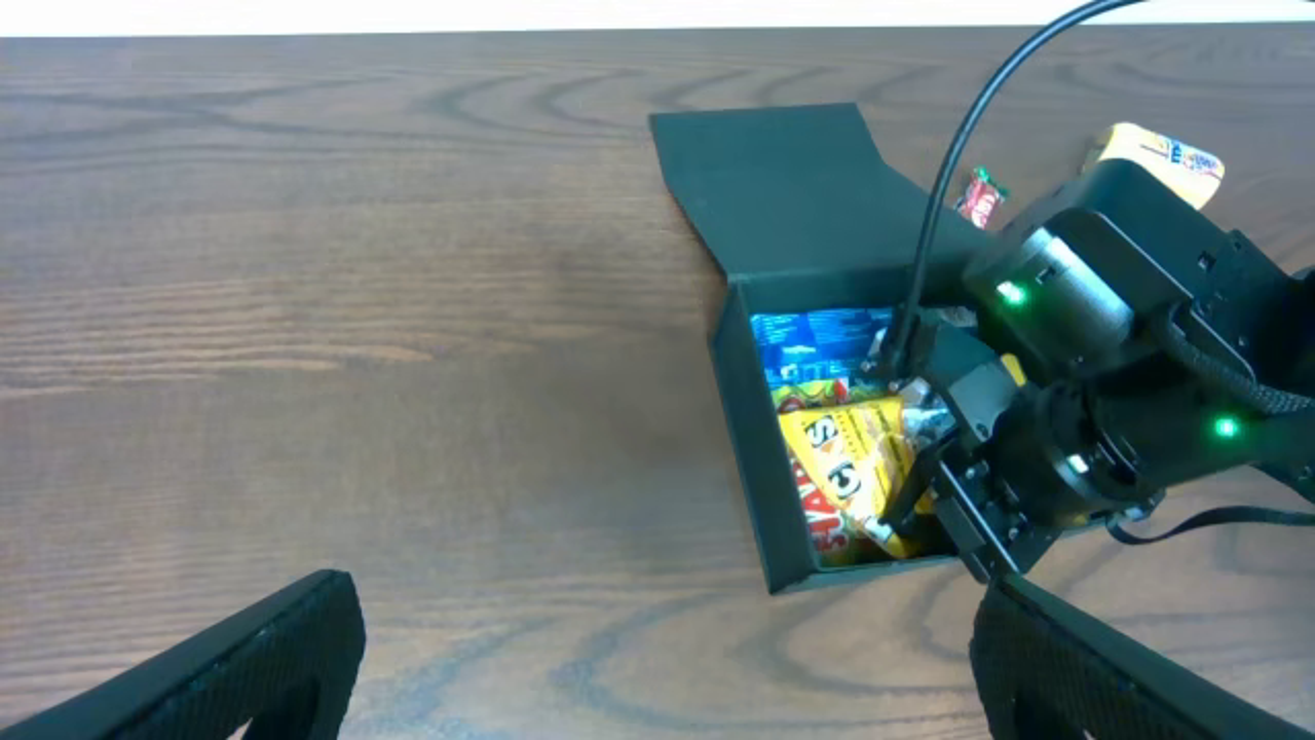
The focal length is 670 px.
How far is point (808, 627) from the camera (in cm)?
40.2
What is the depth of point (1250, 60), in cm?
72.1
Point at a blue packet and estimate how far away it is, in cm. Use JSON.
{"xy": [814, 342], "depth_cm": 44.4}
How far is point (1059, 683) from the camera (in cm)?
7.6
